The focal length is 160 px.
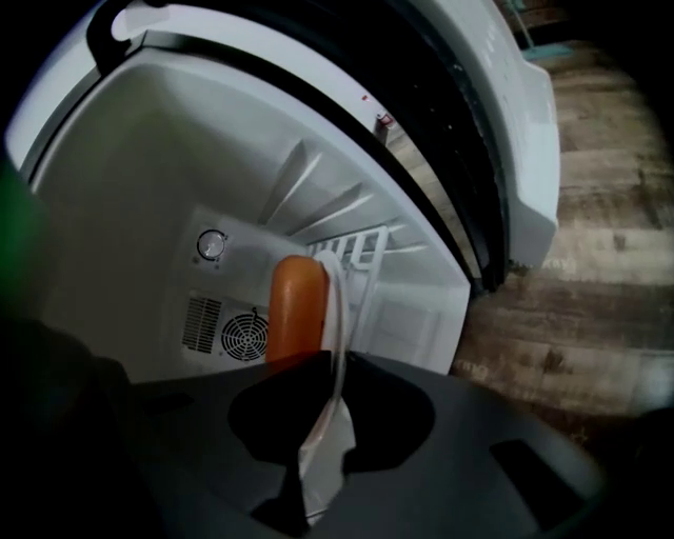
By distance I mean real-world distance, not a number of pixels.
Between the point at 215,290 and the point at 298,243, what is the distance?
0.141 metres

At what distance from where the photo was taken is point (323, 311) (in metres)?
0.124

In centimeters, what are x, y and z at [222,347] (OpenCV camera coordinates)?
(-17.8, 12.2, 19.9)

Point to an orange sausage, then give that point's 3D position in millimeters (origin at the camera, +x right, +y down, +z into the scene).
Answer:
[298, 306], at (-30, 29, 118)

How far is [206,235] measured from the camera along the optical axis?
185mm

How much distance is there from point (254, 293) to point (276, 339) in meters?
0.135

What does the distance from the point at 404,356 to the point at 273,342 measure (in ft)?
0.801

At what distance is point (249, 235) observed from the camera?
8.23 inches

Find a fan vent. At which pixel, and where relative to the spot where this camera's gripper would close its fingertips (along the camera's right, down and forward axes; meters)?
(245, 336), offset (-0.137, 0.052, 0.110)

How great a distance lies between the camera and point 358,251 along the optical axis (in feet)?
0.470

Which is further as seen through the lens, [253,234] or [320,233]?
[253,234]

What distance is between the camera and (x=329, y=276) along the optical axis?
0.129 meters

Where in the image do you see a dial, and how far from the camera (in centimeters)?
[212,245], 19.0 centimeters

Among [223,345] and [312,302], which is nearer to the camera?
[312,302]

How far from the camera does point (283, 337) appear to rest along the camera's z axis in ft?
0.375

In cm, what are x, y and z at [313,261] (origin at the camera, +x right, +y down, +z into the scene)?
(-2.1, -0.6, 13.0)

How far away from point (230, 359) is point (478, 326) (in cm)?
43.6

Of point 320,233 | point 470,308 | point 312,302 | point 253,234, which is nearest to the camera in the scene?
point 312,302

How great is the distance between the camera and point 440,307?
24.5 cm

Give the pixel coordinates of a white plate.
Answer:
(338, 317)

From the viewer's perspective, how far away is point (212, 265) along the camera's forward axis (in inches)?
7.56
